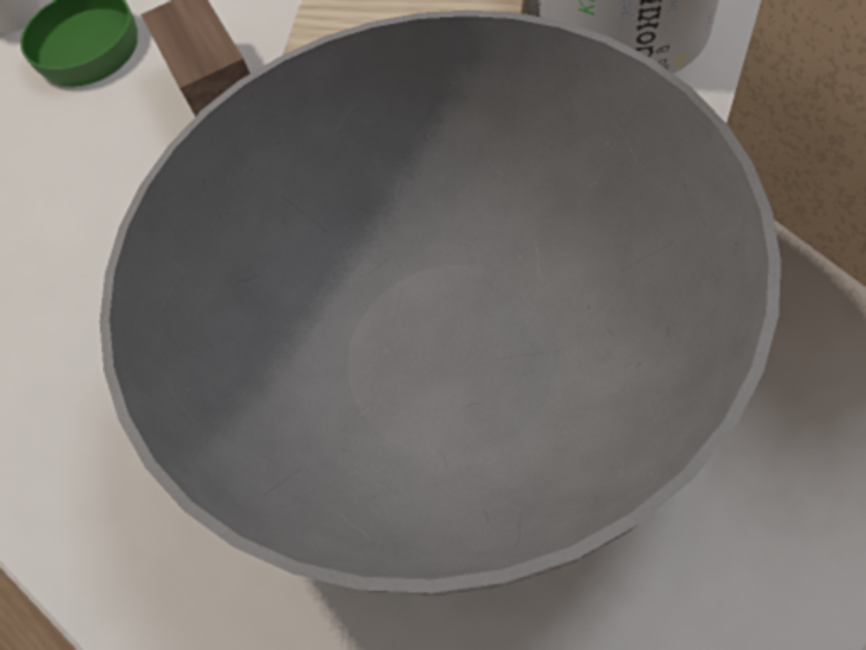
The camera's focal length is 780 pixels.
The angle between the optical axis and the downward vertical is 29 deg.
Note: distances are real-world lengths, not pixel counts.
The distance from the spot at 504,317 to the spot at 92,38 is 0.274 metres.
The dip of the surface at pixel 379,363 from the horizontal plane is 0 deg.
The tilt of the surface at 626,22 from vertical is 1 deg.
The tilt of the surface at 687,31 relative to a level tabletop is 89 deg.
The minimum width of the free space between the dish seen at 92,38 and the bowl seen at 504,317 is 0.152 metres.
